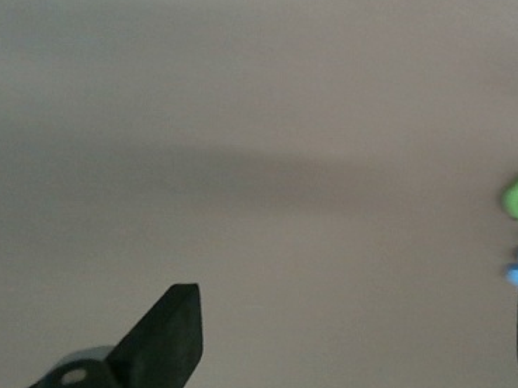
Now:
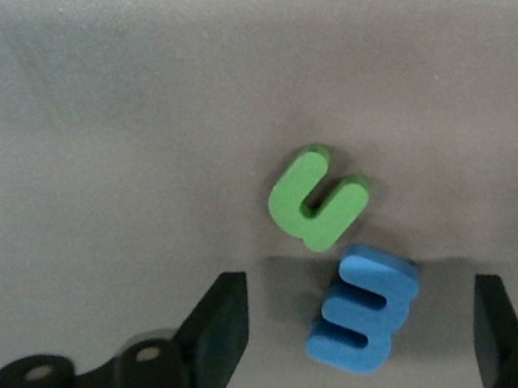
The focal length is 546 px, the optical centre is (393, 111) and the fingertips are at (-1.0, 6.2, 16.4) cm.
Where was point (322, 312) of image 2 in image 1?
out of view
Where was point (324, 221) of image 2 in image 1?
out of view
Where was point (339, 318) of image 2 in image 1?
out of view
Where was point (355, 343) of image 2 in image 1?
out of view
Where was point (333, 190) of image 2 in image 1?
out of view
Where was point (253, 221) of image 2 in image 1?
[489, 207]
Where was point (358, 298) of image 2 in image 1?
out of view
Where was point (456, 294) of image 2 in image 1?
out of view
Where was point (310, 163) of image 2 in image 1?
out of view
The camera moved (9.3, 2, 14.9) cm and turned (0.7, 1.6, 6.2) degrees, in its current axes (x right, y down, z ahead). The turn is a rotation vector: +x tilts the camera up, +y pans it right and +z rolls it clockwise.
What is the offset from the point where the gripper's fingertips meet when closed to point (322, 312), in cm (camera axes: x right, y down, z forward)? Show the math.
In image 1: out of view, so can't triangulate
Depth by eye ≈ 15.6 cm
Right of the camera = (x - centre x) * depth / focal length = (322 - 393) * 15.6 / 546 = -2.0 cm
Down from the camera = (y - centre y) * depth / focal length = (312 - 111) * 15.6 / 546 = 5.7 cm
From the fingertips = (right, down, depth) - fingertips = (-2.0, 5.7, 15.6) - (-1.0, 6.2, 16.4) = (-1.0, -0.5, -0.8) cm
Between the fingers? yes
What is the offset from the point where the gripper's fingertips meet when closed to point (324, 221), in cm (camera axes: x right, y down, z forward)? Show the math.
In image 1: out of view, so can't triangulate
Depth by eye ≈ 14.8 cm
Right of the camera = (x - centre x) * depth / focal length = (324 - 393) * 14.8 / 546 = -1.9 cm
Down from the camera = (y - centre y) * depth / focal length = (221 - 111) * 14.8 / 546 = 3.0 cm
From the fingertips = (right, down, depth) - fingertips = (-1.9, 3.0, 14.8) - (-1.0, 6.2, 16.4) = (-0.9, -3.2, -1.6) cm
Between the fingers? no
